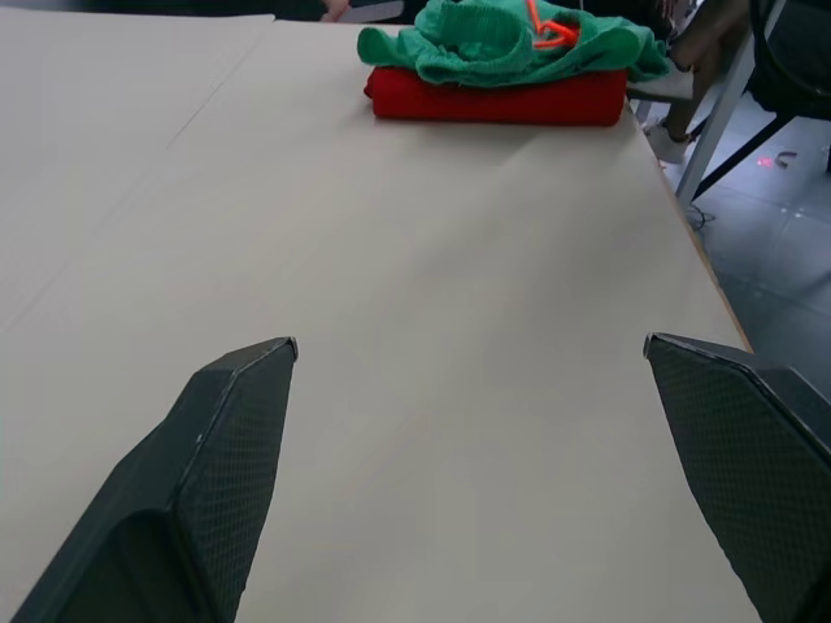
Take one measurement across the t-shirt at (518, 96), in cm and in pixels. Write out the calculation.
Physical span ≈ 21.8 cm
Opposite edges: (366, 95), (623, 98)
Span in the image = √((623 - 366)² + (98 - 95)²) = 257 px
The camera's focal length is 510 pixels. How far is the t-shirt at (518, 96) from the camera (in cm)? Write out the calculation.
Distance from the camera = focal length × physical span / span in the image = 510 × 21.8 / 257 = 43.3 cm
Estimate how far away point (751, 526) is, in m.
0.070
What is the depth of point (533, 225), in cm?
33.7
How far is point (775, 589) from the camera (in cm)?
6.5
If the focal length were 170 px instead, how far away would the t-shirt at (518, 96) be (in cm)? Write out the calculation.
Distance from the camera = focal length × physical span / span in the image = 170 × 21.8 / 257 = 14.4 cm
